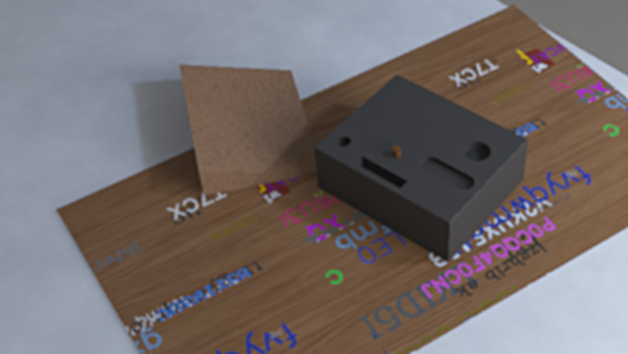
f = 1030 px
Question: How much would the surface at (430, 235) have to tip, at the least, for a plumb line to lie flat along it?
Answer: ~0 degrees

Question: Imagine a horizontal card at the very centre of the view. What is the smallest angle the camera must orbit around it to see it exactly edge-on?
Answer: ~47 degrees

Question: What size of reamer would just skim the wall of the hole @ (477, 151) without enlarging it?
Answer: ~1in

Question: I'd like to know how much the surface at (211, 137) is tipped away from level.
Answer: ~17 degrees

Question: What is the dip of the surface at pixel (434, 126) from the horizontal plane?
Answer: ~0 degrees

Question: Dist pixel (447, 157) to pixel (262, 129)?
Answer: ~7in

